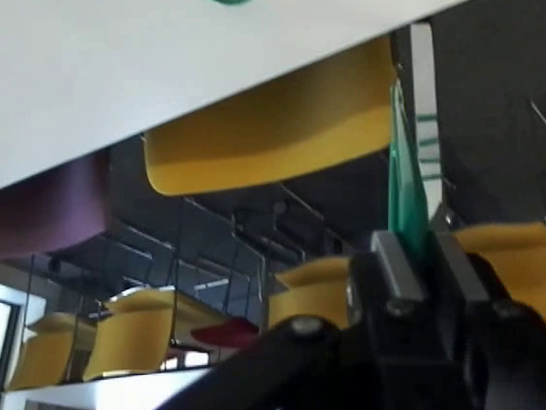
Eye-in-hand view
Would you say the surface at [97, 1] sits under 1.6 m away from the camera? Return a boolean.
true
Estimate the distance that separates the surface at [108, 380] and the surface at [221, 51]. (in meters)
2.39 m
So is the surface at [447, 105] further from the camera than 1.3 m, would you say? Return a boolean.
true
